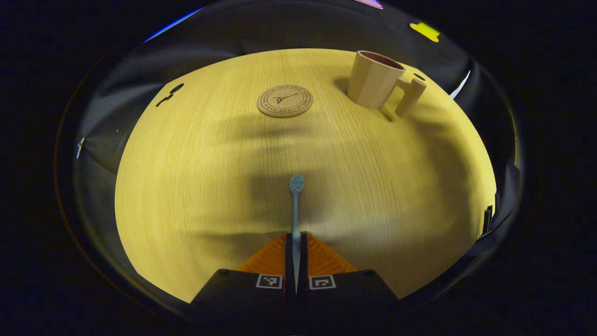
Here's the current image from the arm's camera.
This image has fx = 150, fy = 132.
### Tell me how far it is between the cup @ (373, 79) and the toothbrush @ (295, 212).
0.231 m.

### What's the depth of the toothbrush @ (295, 212) in this frame?
0.152 m.

### please estimate depth for point (393, 177)
0.175 m.

### Kindly provide the distance between the round coaster @ (284, 100) and the yellow desktop @ (195, 178).
0.193 m.

### How far does point (422, 147) sit from point (375, 234)?
0.194 m.

### Find how much deeper the round coaster @ (284, 100) is than point (411, 230) in this image.
0.075 m.

